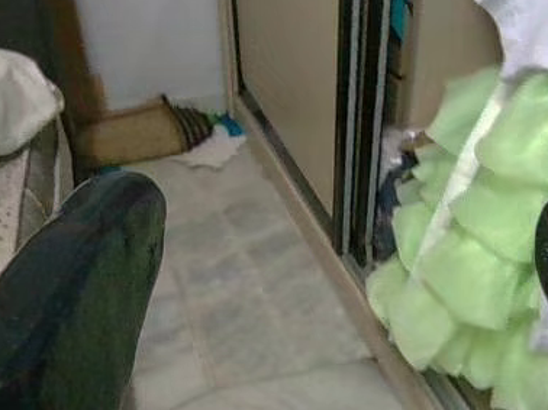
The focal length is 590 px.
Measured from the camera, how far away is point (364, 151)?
1.04m

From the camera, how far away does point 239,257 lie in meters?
1.34

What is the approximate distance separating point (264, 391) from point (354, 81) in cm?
55.6

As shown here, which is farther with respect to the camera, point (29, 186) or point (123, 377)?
point (29, 186)

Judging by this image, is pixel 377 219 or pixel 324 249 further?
pixel 324 249

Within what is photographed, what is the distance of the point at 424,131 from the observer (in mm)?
1077

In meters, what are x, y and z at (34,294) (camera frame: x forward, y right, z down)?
(0.066, -0.026, 0.010)

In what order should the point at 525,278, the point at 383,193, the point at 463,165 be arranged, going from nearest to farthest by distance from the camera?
the point at 525,278 → the point at 463,165 → the point at 383,193

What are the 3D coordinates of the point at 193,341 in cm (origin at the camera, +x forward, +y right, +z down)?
(115.1, -15.0, 25.7)

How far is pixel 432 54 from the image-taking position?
1.03 metres

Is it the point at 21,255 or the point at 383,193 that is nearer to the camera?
the point at 21,255

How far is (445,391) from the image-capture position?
93.3cm

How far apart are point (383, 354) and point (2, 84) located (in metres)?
0.77

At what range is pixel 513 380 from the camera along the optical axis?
0.69m

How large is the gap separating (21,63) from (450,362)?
78.3 centimetres

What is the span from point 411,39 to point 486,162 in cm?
45.6

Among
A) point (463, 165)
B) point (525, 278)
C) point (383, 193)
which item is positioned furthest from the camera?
point (383, 193)

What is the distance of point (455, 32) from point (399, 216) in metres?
0.35

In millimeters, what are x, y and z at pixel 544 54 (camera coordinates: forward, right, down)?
(610, 290, -161)

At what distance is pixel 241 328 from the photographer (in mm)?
1174

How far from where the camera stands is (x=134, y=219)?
8.8 centimetres

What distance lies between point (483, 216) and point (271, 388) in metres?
0.55

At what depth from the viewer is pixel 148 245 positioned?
9.6 centimetres
